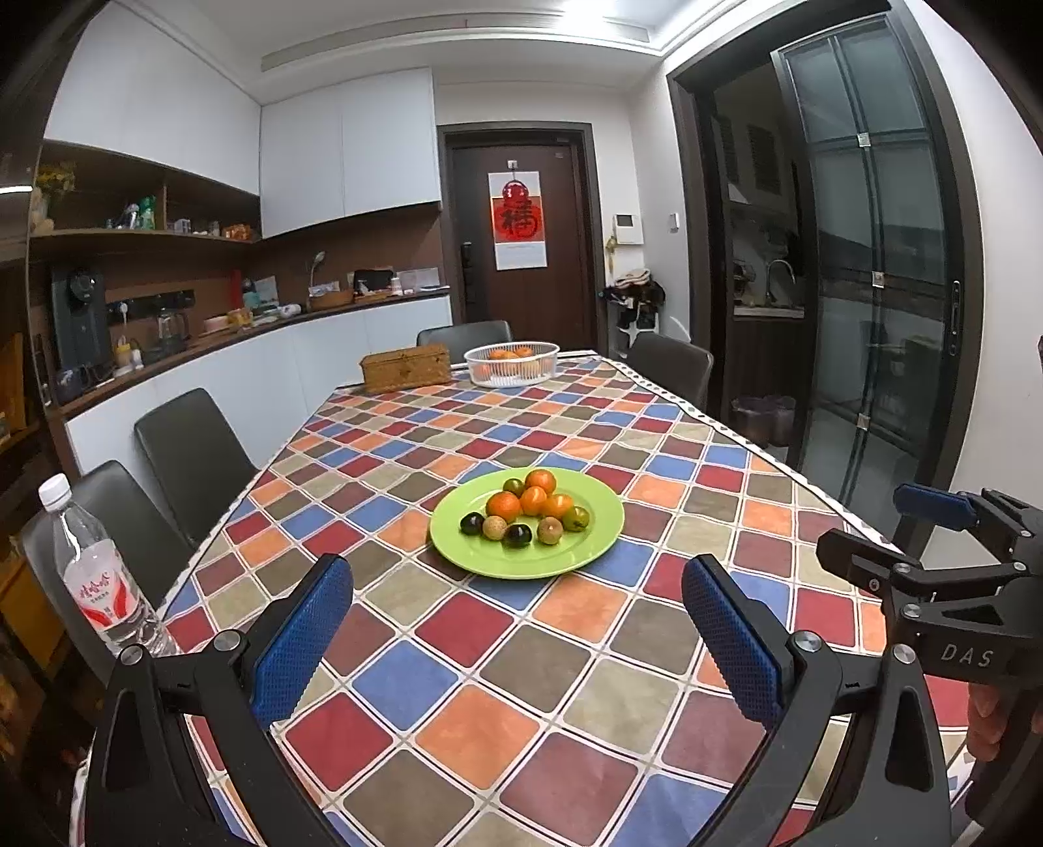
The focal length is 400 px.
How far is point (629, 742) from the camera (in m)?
0.21
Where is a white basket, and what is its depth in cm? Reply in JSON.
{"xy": [511, 365], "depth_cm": 99.2}
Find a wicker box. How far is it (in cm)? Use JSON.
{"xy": [405, 369], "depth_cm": 109.5}
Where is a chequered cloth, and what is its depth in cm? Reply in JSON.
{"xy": [455, 626], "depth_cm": 33.2}
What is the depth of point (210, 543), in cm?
44.9
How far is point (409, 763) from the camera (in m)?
0.20
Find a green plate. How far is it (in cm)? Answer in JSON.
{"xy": [587, 554], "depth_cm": 38.5}
